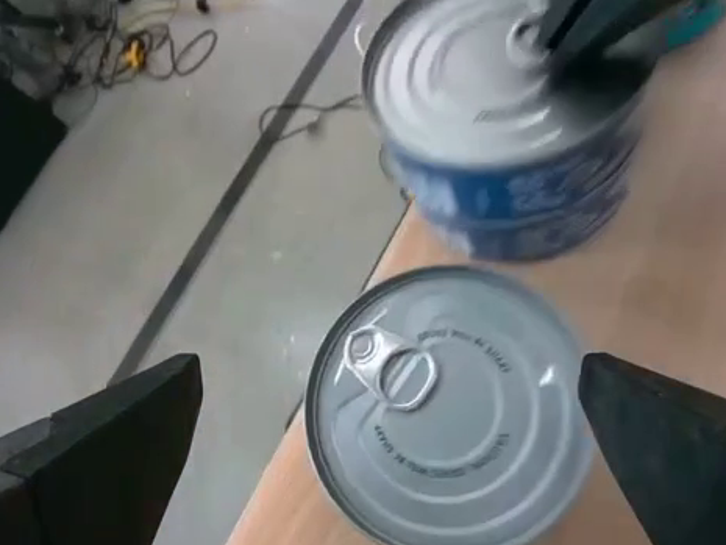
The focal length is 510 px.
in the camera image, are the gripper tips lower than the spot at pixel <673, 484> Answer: no
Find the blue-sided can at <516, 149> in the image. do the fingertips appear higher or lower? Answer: lower
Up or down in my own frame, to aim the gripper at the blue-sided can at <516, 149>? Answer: up
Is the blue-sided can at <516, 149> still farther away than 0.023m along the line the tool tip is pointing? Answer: yes
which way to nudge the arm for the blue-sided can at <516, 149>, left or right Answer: right
